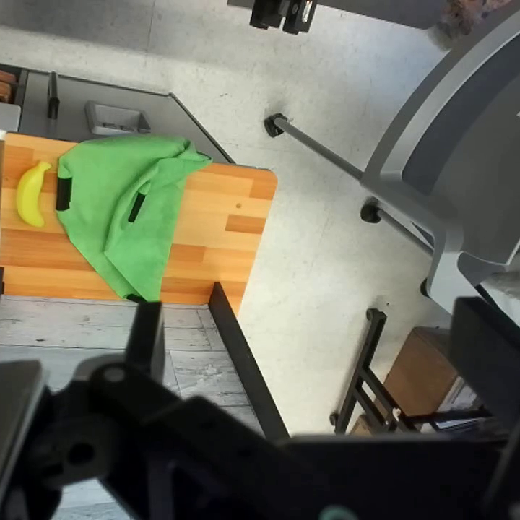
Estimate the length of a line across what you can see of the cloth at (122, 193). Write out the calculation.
Physical span ~ 20.2 cm
Edge pixels: (94, 268), (144, 135)
Apparent span = sqrt((144 - 94)**2 + (268 - 135)**2) = 142 px
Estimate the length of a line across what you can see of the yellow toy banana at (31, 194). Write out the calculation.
Physical span ~ 7.9 cm
Edge pixels: (28, 223), (35, 165)
Apparent span = sqrt((35 - 28)**2 + (223 - 165)**2) = 58 px
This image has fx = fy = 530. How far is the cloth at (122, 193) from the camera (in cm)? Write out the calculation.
Distance from the camera = focal length * physical span / apparent span = 530 * 20.2 / 142 = 75.4 cm
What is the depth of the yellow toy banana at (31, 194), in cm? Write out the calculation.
Distance from the camera = focal length * physical span / apparent span = 530 * 7.9 / 58 = 72.2 cm
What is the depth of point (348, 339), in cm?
169.2
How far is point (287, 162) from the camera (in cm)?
137.4
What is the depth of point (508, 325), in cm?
13.7
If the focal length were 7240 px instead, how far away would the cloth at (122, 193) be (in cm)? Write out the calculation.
Distance from the camera = focal length * physical span / apparent span = 7240 * 20.2 / 142 = 1029.9 cm
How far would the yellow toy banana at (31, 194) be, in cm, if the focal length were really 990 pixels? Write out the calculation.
Distance from the camera = focal length * physical span / apparent span = 990 * 7.9 / 58 = 134.8 cm
